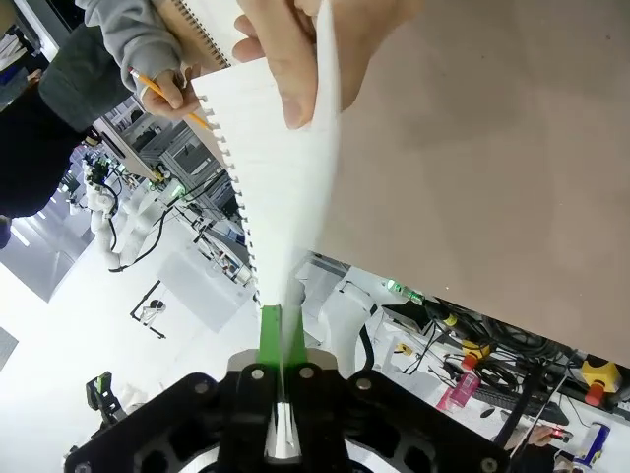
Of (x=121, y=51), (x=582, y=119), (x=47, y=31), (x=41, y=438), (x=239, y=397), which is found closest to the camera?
(x=239, y=397)

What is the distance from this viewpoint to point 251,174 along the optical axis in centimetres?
18.4

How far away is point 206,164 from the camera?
2.21m

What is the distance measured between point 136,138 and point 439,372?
201.7cm

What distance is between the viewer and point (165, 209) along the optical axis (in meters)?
2.25

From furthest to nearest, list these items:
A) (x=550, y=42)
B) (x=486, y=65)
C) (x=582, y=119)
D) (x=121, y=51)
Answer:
1. (x=121, y=51)
2. (x=486, y=65)
3. (x=582, y=119)
4. (x=550, y=42)

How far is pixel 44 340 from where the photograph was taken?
2419 mm

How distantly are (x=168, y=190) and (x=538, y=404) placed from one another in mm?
2282

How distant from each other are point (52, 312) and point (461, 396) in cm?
309.6

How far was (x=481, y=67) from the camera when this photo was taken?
20.0cm

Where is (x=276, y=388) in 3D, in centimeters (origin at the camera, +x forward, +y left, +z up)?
(10.0, 1.1, -4.3)

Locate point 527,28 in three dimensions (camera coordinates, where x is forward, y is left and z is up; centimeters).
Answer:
(15.3, -12.2, 12.5)

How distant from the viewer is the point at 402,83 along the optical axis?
0.859 ft

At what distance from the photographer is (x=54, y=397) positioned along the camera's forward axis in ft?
7.76

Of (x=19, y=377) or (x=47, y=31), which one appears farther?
(x=19, y=377)

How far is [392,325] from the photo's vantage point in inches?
46.75

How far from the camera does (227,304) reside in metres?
2.61

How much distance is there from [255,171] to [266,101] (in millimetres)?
38

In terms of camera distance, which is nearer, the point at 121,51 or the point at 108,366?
the point at 121,51

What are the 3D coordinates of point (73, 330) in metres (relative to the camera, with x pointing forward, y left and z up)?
(2.460, 2.017, -0.717)

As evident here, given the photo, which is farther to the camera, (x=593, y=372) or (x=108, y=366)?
(x=108, y=366)

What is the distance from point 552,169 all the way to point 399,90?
13.8cm

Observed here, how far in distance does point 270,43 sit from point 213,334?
267.9cm
